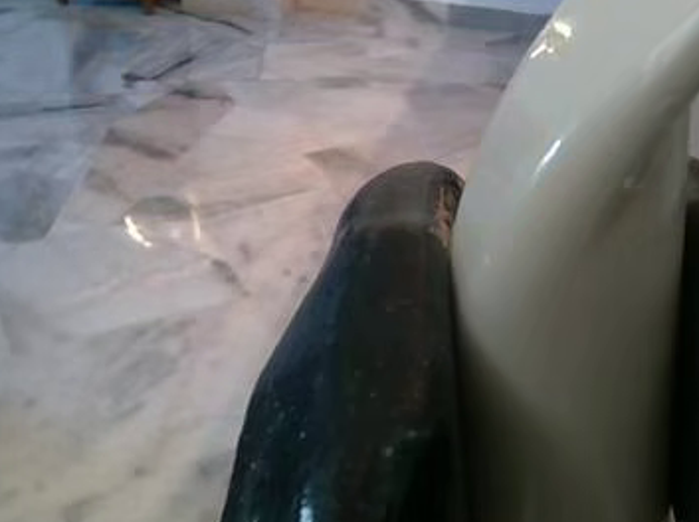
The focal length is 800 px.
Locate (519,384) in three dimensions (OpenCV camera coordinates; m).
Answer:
(0.014, 0.010, 0.065)

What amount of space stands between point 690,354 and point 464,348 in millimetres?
18

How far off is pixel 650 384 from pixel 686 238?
0.043ft

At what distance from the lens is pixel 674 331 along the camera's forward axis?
0.064 metres

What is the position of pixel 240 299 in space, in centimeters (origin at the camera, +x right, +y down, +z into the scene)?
(-17.3, 6.1, 134.5)

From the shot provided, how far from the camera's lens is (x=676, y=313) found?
0.064m

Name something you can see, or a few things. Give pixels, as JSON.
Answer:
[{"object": "curved white dustpan handle", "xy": [668, 42]}]

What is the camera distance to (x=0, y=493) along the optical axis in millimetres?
1029

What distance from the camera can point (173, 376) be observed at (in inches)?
47.10

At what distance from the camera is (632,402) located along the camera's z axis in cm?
6.6

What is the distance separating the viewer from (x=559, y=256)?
0.060 m

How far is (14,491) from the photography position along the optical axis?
3.382 feet

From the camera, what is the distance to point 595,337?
0.062 metres
